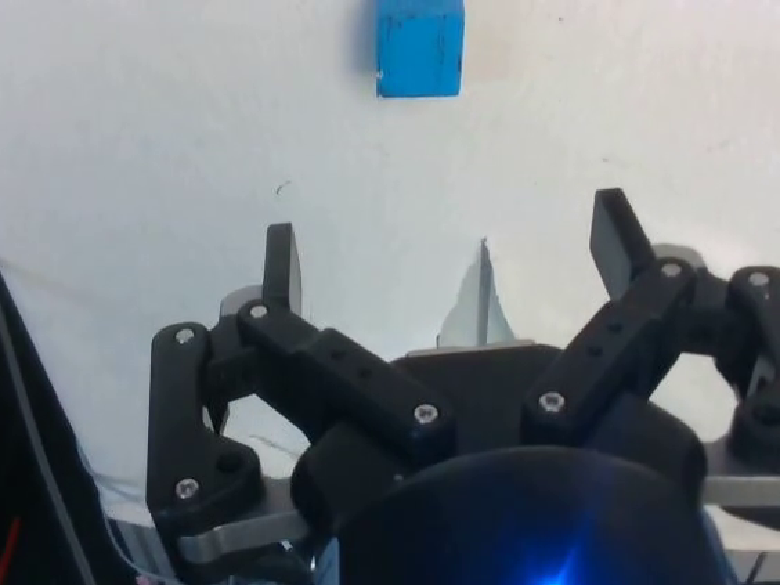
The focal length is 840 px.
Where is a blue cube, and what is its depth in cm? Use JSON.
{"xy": [419, 46], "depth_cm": 47.2}
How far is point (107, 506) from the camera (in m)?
0.909
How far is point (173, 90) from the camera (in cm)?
55.3
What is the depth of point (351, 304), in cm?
68.2
